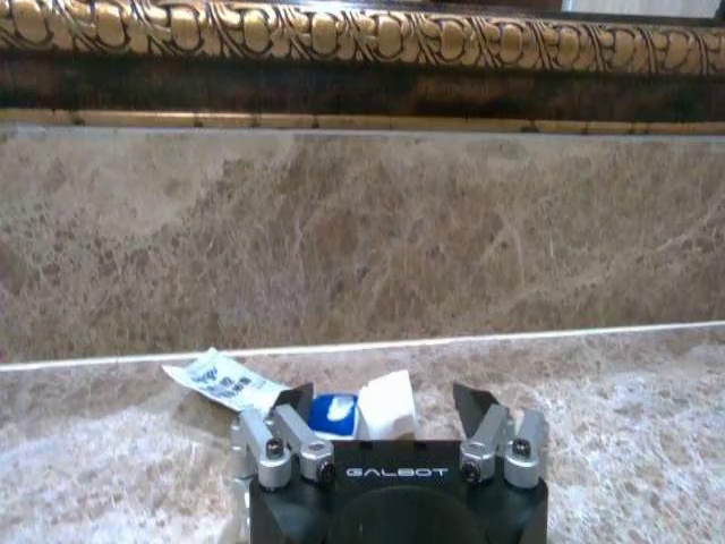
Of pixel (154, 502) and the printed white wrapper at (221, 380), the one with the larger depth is the printed white wrapper at (221, 380).
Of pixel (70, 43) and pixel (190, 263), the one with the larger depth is pixel (190, 263).
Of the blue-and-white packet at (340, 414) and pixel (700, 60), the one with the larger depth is pixel (700, 60).
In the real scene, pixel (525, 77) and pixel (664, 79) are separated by 10.6 centimetres, point to point.
